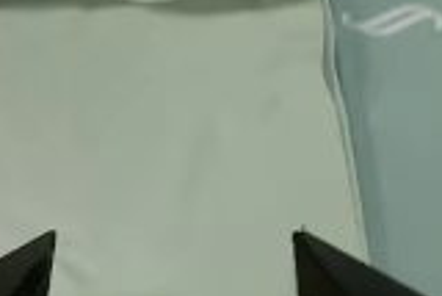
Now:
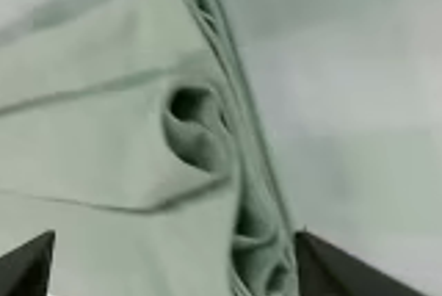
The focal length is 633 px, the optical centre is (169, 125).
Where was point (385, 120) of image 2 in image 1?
out of view
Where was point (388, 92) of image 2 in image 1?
out of view
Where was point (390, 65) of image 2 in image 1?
out of view
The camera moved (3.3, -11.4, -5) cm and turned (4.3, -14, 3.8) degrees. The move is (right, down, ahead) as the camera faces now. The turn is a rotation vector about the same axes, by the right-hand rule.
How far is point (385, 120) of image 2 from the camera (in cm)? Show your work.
Same point in image 1: out of view, so can't triangulate
Estimated depth: about 21.0 cm
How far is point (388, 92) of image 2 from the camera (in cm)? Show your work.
Same point in image 1: out of view, so can't triangulate
Estimated depth: about 20.6 cm
